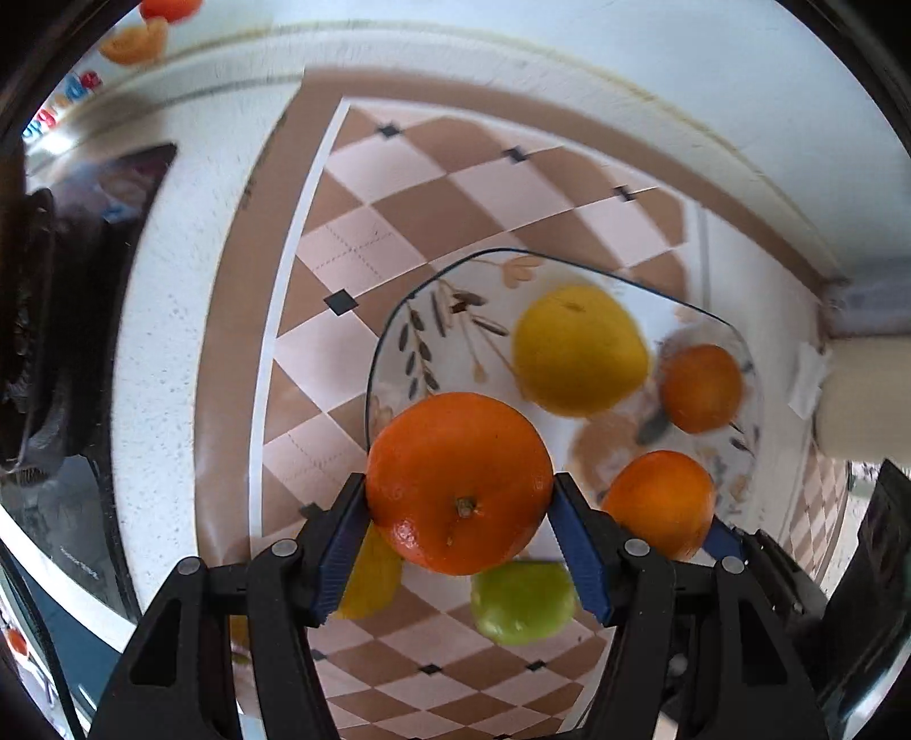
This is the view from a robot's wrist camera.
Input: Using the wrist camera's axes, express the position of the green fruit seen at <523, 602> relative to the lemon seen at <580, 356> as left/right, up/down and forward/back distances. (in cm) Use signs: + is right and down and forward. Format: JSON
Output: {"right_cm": -1.4, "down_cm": 12.0, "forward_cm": 2.0}
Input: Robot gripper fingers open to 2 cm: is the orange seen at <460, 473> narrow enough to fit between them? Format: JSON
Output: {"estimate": false}
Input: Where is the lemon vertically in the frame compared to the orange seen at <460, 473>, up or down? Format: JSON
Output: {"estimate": "up"}
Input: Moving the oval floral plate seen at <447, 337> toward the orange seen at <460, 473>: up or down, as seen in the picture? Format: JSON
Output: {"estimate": "down"}
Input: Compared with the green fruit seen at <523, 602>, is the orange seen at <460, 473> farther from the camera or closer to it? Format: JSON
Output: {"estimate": "closer"}
